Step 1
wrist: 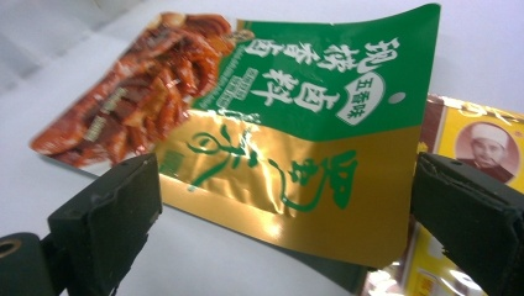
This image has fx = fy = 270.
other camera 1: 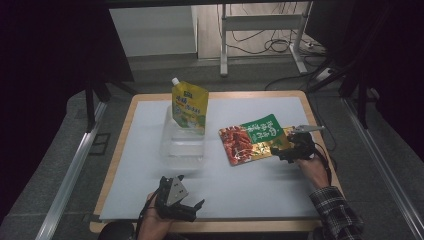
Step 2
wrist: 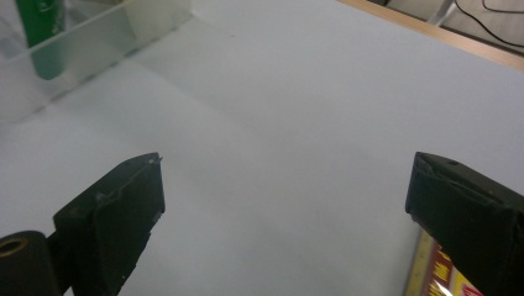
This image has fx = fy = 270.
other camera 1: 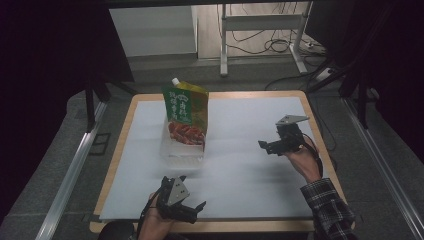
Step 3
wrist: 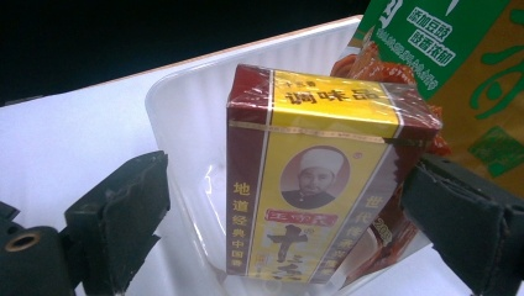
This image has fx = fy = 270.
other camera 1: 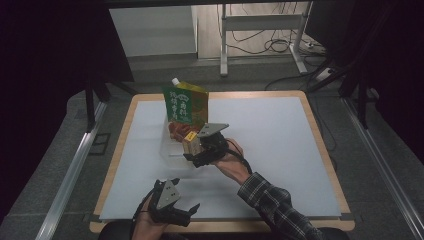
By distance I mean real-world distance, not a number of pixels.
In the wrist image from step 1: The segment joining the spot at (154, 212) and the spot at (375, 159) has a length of 0.090 m.
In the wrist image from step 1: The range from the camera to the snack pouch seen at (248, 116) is 0.159 m.
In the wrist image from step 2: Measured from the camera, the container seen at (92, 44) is 0.228 m away.
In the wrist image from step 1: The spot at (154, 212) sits 0.085 m from the camera.
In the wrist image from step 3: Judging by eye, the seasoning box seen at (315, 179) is 0.089 m from the camera.
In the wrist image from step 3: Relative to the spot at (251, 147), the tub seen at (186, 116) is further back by 0.103 m.
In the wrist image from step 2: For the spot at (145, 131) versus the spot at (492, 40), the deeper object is the spot at (492, 40).
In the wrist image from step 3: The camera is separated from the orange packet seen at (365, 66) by 0.169 m.
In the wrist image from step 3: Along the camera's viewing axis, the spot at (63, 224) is 0.200 m out.
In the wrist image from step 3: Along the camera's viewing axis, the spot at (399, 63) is 0.139 m out.
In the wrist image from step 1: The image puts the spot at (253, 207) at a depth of 0.132 m.
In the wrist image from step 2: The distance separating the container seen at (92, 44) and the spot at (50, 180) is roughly 0.118 m.
